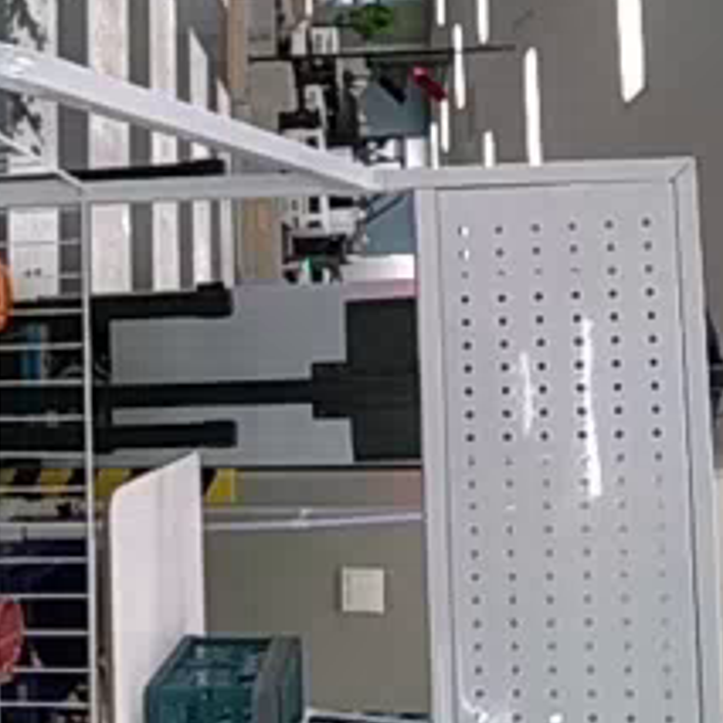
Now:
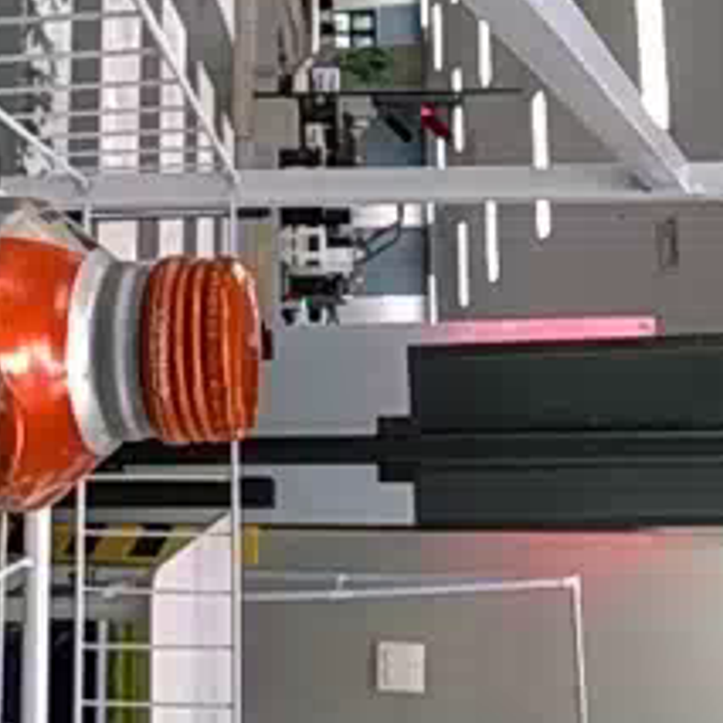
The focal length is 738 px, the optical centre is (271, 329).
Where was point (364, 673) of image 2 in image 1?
[330, 596]
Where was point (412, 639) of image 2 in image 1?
[372, 565]
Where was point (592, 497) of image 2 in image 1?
hidden
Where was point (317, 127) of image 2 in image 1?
[315, 88]
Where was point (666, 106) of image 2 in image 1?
[641, 63]
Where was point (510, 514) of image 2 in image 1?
hidden
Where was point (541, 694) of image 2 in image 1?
hidden
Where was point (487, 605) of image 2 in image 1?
hidden
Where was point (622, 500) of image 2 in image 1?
hidden
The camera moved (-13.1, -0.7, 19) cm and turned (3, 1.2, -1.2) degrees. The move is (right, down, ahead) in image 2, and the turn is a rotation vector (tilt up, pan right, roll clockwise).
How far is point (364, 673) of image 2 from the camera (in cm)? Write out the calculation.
Match in image 1: (330, 596)
Lens distortion: small
Corrected for the turn = (330, 596) rotated by (-3, -1.2, 1.2) degrees = (309, 641)
Disparity in x = 309 - 364 = -55 px
Pixels from centre = 309 - 271 = 38 px
Depth = (focal length * move right - pixels from centre * move ahead) / disparity = (738 * (-13.1) - 38 * 19) / (-55) = (-9667.8 - 722) / (-55) = -10389.8 / (-55) = 188.9 cm
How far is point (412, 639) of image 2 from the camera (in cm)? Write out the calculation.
Match in image 1: (372, 565)
Lens distortion: small
Corrected for the turn = (372, 565) rotated by (-3, -1.2, 1.2) degrees = (353, 610)
Disparity in x = 353 - 412 = -59 px
Pixels from centre = 353 - 271 = 82 px
Depth = (focal length * move right - pixels from centre * move ahead) / disparity = (738 * (-13.1) - 82 * 19) / (-59) = (-9667.8 - 1558) / (-59) = -11225.8 / (-59) = 190.3 cm
